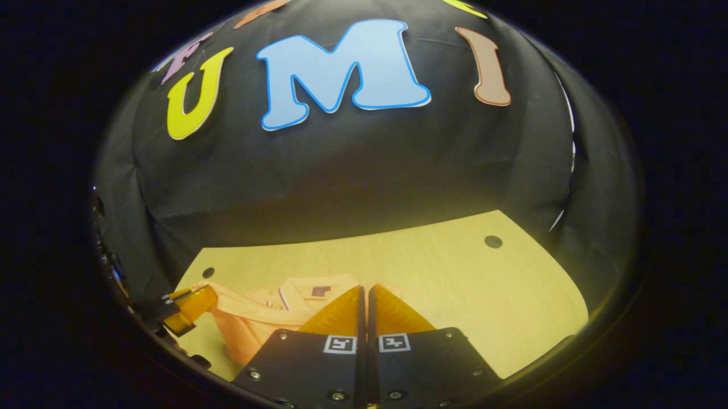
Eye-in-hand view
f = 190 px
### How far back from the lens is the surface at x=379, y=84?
The z-distance from the camera to the surface at x=379, y=84 is 275 mm.

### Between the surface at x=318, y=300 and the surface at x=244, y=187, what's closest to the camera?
In this photo, of the surface at x=318, y=300 and the surface at x=244, y=187, the one closer to the camera is the surface at x=318, y=300.

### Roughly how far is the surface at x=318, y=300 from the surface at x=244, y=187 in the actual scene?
distance from the surface at x=318, y=300 to the surface at x=244, y=187 is roughly 343 mm

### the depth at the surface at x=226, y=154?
The surface at x=226, y=154 sits 325 mm from the camera.

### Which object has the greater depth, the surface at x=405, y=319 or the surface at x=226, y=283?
Of the pair the surface at x=405, y=319 and the surface at x=226, y=283, the one farther out is the surface at x=226, y=283.

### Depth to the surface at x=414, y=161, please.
Seen from the camera, the surface at x=414, y=161 lies at a depth of 381 mm.

